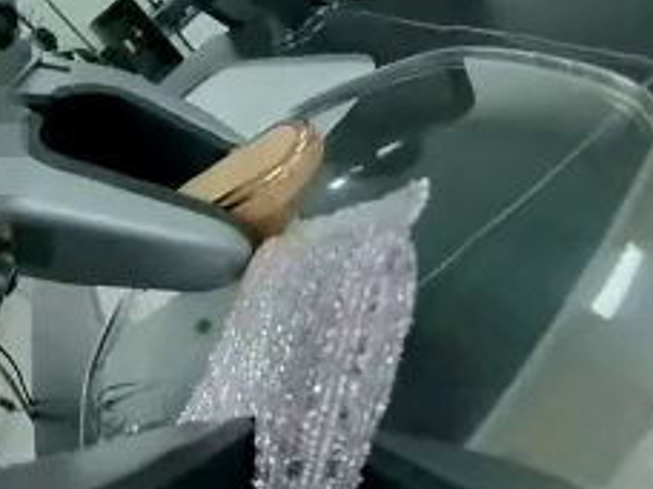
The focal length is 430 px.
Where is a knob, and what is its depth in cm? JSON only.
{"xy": [256, 173], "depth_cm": 13.8}
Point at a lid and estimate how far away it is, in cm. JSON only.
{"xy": [591, 204], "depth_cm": 13.8}
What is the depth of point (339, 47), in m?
0.379
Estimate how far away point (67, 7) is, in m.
3.479
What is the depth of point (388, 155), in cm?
22.6
